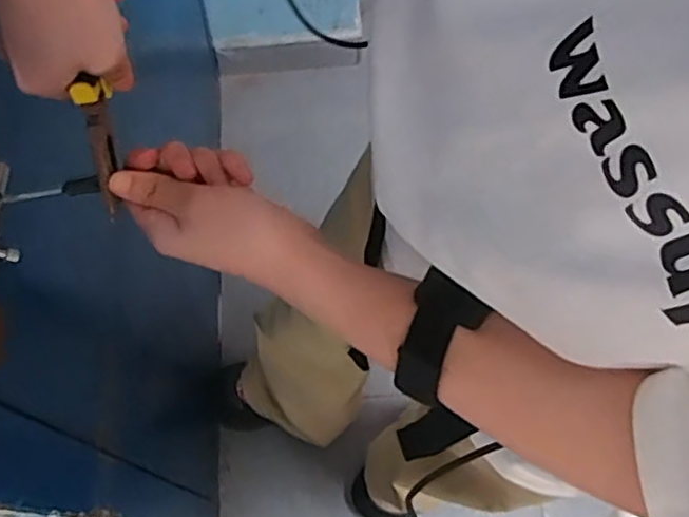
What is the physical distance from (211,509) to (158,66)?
0.936 m

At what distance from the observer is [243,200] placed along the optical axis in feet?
1.222

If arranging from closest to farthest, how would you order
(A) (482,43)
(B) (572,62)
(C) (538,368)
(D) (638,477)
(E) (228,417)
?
(B) (572,62) → (A) (482,43) → (D) (638,477) → (C) (538,368) → (E) (228,417)

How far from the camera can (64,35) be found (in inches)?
12.59

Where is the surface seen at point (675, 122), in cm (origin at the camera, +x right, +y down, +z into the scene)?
(7.9, -3.3, 17.2)

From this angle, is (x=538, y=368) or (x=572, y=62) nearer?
(x=572, y=62)

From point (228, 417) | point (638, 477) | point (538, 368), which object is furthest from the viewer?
point (228, 417)

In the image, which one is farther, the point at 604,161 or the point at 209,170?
the point at 209,170

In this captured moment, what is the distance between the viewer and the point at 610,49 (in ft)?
0.604

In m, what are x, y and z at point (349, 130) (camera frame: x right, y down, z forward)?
(0.011, -0.308, 1.659)

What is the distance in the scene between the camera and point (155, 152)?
387mm

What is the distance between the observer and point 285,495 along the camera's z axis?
134.1 cm

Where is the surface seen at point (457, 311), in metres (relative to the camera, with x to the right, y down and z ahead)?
(0.053, 0.025, 0.329)

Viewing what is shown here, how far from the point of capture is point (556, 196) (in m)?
0.221

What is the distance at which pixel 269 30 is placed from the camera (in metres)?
1.600

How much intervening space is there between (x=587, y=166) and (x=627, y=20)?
0.131ft

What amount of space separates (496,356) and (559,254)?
10.6cm

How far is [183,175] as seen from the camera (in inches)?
15.08

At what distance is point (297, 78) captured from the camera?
1.691 metres

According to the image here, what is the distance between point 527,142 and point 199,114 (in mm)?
1545

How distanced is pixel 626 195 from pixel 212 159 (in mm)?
253

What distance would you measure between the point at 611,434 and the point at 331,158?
54.84 inches

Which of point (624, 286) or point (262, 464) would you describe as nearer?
point (624, 286)
